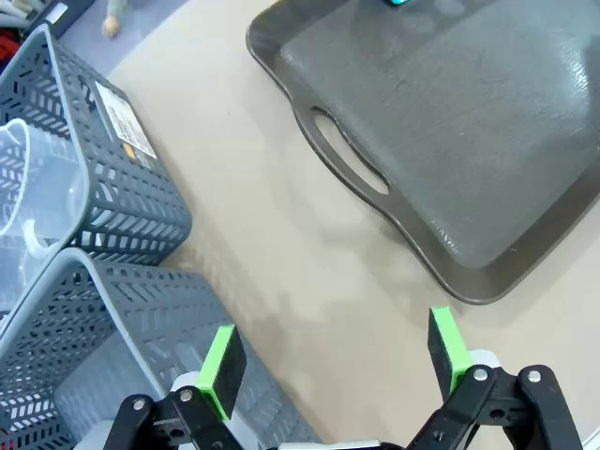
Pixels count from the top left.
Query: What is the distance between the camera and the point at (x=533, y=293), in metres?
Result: It's roughly 0.210 m from the lens.
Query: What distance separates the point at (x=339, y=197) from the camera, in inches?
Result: Its depth is about 9.9 in.
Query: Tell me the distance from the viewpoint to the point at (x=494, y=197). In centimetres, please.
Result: Around 22.0 cm.
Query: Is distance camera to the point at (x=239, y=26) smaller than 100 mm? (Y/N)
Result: N
